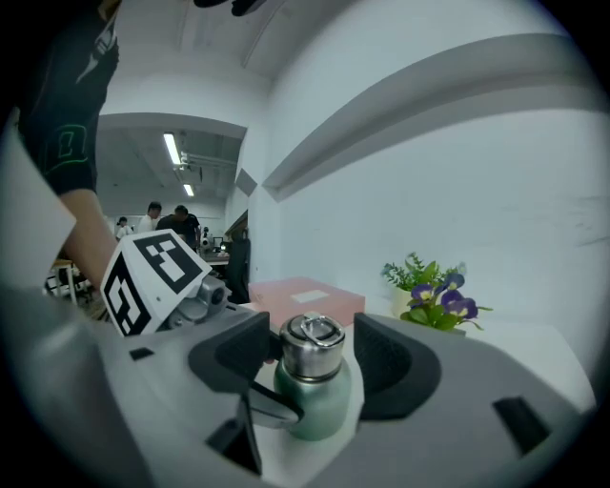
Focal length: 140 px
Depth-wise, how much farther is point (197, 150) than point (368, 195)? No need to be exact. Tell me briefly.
In this image, point (197, 150) is behind point (368, 195) by roughly 179 cm.
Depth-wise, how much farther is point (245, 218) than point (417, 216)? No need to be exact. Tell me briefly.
In this image, point (245, 218) is behind point (417, 216) by roughly 210 cm.
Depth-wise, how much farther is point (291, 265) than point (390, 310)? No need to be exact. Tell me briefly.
In this image, point (291, 265) is behind point (390, 310) by roughly 68 cm.
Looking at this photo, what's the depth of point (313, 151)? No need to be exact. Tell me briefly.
Point (313, 151) appears at a camera distance of 73 cm.
